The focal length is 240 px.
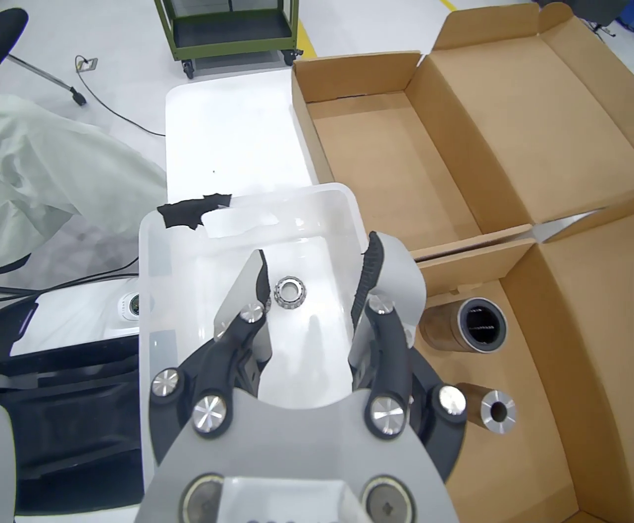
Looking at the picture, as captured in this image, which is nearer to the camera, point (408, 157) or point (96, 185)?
point (408, 157)

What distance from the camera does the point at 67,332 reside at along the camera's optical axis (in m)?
0.46

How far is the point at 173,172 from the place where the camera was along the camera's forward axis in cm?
34.3

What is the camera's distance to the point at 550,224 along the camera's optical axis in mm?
243

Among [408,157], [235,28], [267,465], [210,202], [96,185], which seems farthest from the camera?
[235,28]

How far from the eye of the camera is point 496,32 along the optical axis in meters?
0.33

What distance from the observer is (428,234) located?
0.32 metres

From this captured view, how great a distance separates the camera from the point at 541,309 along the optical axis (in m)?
0.25

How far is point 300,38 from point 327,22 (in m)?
0.39

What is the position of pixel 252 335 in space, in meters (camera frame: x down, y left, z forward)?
(0.029, 0.020, 0.083)

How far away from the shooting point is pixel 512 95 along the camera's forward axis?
0.31m

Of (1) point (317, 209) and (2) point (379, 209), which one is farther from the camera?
(2) point (379, 209)

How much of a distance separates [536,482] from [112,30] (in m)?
2.62

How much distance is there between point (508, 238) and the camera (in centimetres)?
25.0

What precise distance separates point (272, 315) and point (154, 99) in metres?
1.49

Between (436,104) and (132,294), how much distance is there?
668 mm

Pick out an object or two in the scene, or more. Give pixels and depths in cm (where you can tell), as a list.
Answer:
- smaller metal bushing [496,411]: 21.0 cm
- small ring bearing [289,291]
- dark hollow cylinder [470,328]

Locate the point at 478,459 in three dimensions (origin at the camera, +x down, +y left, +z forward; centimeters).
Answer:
(22.2, -18.1, 23.3)
